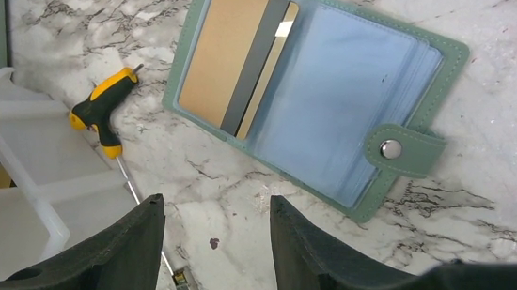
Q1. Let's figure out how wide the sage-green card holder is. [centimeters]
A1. 10.1

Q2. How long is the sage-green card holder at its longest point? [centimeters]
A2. 17.0

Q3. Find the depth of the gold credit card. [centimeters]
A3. 21.5

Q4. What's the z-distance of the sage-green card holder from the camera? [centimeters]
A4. 20.1

